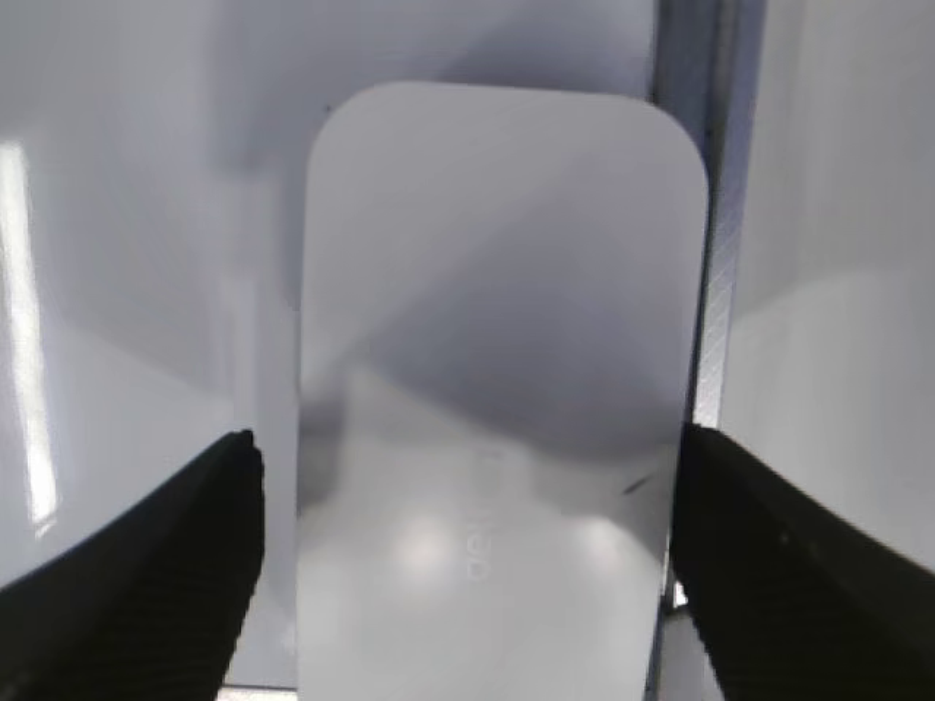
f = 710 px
L/R offset to the eraser at <497, 380> from the tips?
right 0.005 m
What's the range from the camera to the eraser at <497, 380>?
about 0.114 m
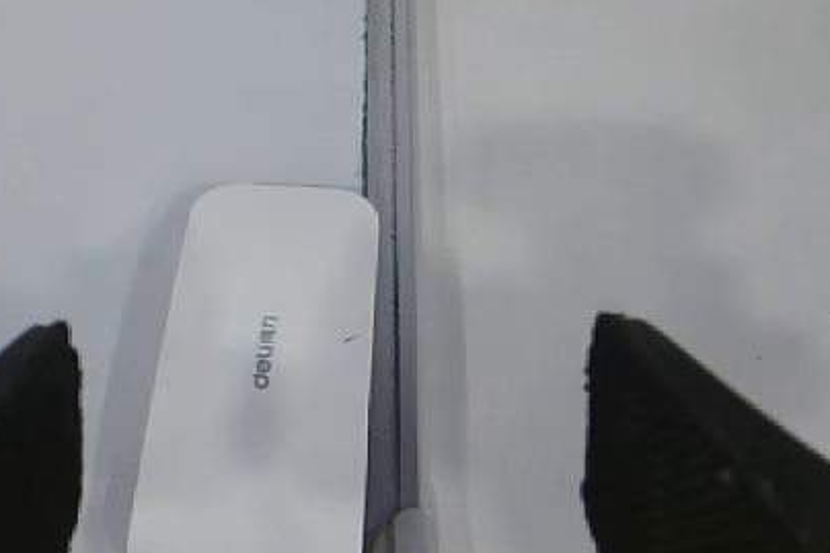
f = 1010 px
L/R offset to the eraser at <255, 399> from the tips?
left 0.018 m
What's the range from the camera to the eraser at <255, 399>?
about 0.278 m
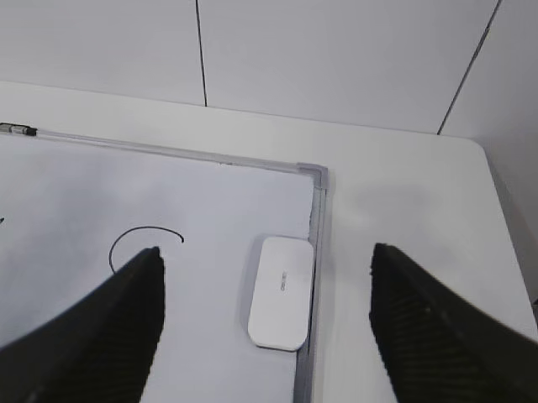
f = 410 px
L/R offset to the eraser at <282, 291> from the tips?
right 0.020 m
What's the range from the camera to the eraser at <282, 291>?
about 0.446 m
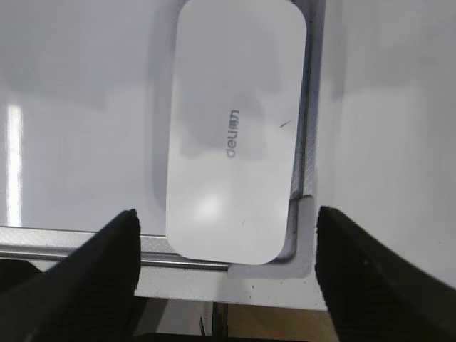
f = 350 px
L/R offset to the eraser at <231, 128> from the tips?
right 0.004 m
What's the range from the camera to the eraser at <231, 128>?
about 0.167 m
